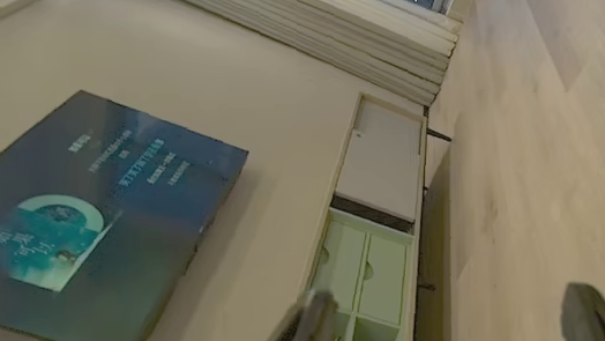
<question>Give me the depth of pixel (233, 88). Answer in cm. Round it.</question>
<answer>331</answer>
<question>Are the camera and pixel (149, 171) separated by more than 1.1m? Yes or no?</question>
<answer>Yes.</answer>
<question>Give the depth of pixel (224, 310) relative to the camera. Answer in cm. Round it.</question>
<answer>202</answer>
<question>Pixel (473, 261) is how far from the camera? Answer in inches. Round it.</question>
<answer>71</answer>
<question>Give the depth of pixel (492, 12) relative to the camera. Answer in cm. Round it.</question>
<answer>290</answer>
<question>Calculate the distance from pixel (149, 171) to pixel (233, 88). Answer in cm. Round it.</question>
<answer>103</answer>
